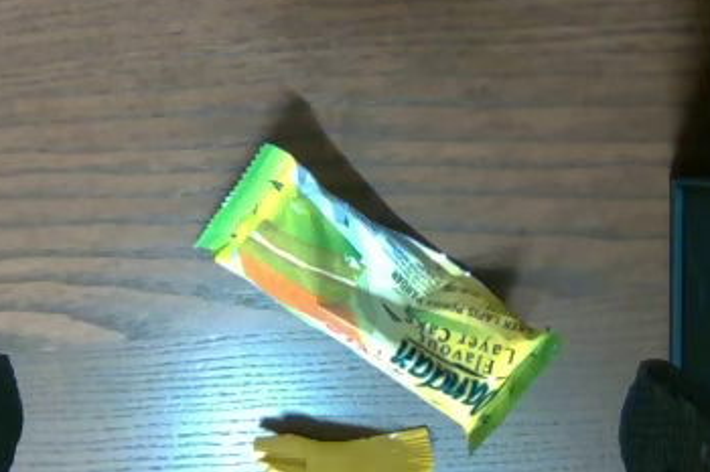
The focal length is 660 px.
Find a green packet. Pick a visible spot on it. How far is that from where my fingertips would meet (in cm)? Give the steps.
Where the fingertips would meet: pixel (309, 392), depth ≈ 9.5 cm
Green packet: pixel (380, 290), depth ≈ 22.6 cm
Ahead = object depth − fingertip depth = 22.6 − 9.5 = 13.1 cm
Right of the fingertips ≈ 2.3 cm
Down from the fingertips ≈ 1.1 cm
Total distance = √(ahead² + right² + down²) = √(13.1² + 2.3² + 1.1²) = 13.3 cm
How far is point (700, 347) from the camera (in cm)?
22.4
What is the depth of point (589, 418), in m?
0.241
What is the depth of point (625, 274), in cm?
23.9
